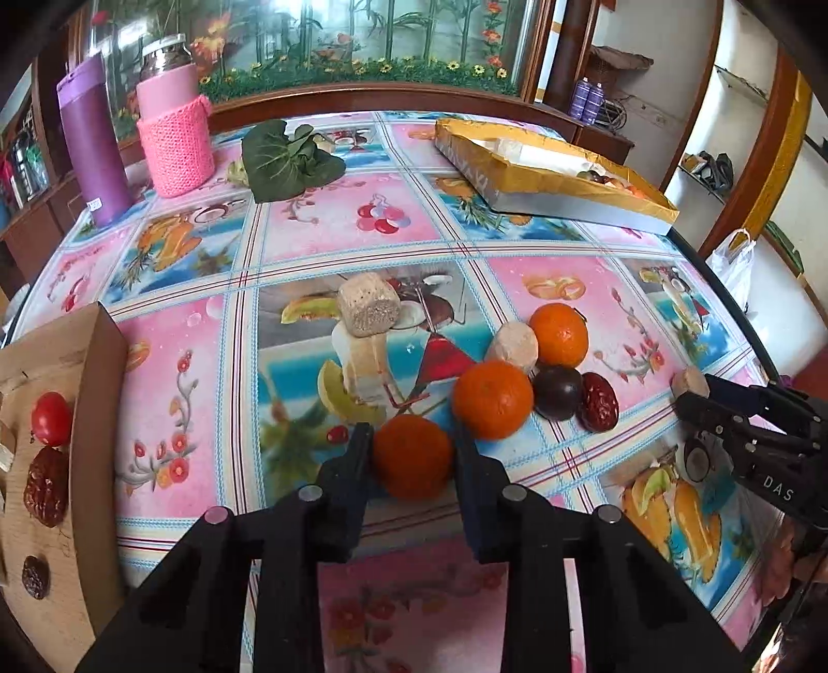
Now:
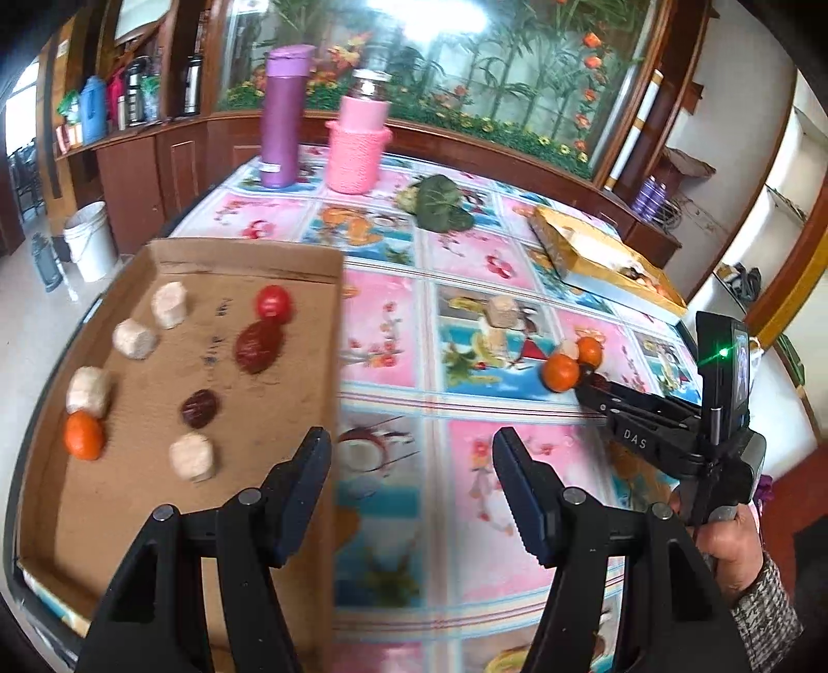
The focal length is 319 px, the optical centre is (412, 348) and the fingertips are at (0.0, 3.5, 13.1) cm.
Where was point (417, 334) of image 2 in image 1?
[219, 402]
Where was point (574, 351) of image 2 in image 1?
[526, 347]
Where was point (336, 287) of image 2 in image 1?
[122, 355]
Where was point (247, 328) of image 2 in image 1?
[32, 466]
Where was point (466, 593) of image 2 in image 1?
out of view
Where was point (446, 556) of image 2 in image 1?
out of view
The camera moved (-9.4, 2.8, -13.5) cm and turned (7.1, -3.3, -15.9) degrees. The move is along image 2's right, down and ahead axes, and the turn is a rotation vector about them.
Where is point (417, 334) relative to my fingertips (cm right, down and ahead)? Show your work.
Match in image 1: (219, 402)
Lens distortion: too large to triangulate
Depth by eye ≈ 26.7 cm
Right of the camera = (x − centre x) × depth ÷ focal length = (417 − 412) × 26.7 ÷ 319 = 0.4 cm
Down from the camera = (y − centre y) × depth ÷ focal length = (334 − 348) × 26.7 ÷ 319 = -1.2 cm
From the fingertips = (right, down, depth) − fingertips = (0.4, -1.2, 26.7) − (0.0, 3.5, 13.1) = (0.4, -4.7, 13.6) cm
Would closing now pinch that exact spot? no
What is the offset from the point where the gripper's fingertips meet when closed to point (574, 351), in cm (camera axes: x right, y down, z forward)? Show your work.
Match in image 1: (526, 347)
Lens distortion: small
Without the rotation = (526, 347) rotated by (-7.1, 3.3, 15.9) degrees = (539, 422)
Disparity in y = 422 − 351 = 71 px
Pixels from centre = 422 − 348 = 74 px
Depth = (focal length × move down − pixels from centre × move ahead) ÷ disparity = (319 × 2.8 − 74 × (-13.5)) ÷ 71 = (893.2 − (-999)) ÷ 71 = 1892.2 ÷ 71 = 26.7 cm
Right of the camera ≈ 14.9 cm
Down from the camera ≈ 0.3 cm
From the fingertips = (right, down, depth) − fingertips = (14.9, 0.3, 26.7) − (0.0, 3.5, 13.1) = (14.9, -3.2, 13.6) cm
Would closing now pinch that exact spot? no
